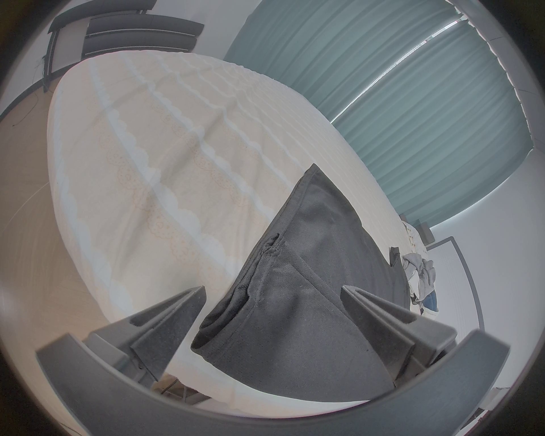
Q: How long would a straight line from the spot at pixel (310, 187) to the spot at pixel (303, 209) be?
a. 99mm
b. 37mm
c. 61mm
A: c. 61mm
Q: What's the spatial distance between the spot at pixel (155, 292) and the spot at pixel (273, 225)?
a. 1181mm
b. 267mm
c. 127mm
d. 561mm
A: c. 127mm
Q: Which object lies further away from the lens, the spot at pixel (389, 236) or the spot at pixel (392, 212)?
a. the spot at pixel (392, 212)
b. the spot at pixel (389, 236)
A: a. the spot at pixel (392, 212)
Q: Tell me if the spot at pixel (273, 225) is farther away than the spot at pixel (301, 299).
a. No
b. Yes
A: b. Yes
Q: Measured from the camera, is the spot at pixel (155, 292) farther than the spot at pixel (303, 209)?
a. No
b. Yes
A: a. No
